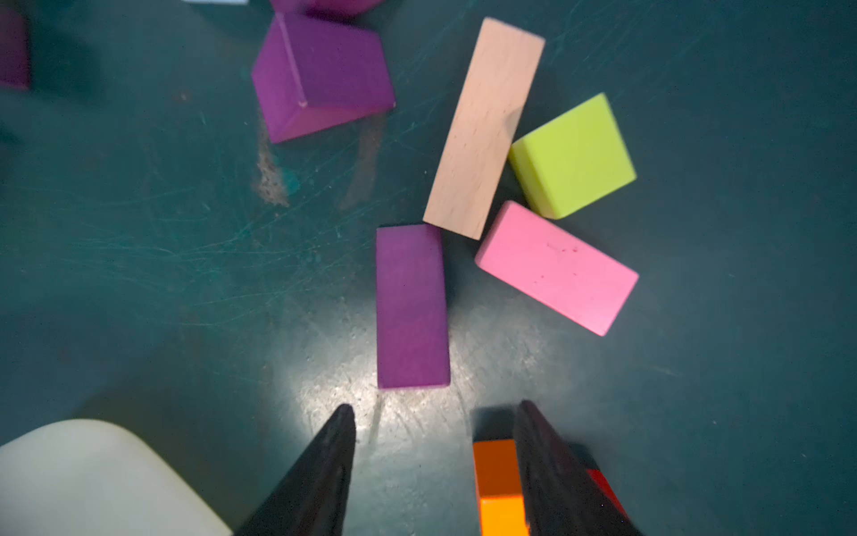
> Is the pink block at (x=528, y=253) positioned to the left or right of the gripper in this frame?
right
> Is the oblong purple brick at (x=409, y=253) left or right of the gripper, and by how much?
left by 0.9 cm
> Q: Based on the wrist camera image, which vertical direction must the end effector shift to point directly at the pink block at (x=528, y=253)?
up
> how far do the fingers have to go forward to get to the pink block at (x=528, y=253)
4.6 cm
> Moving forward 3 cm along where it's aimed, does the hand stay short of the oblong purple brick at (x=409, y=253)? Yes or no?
yes
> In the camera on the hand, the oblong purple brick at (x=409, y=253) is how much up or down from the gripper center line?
up by 3.3 cm
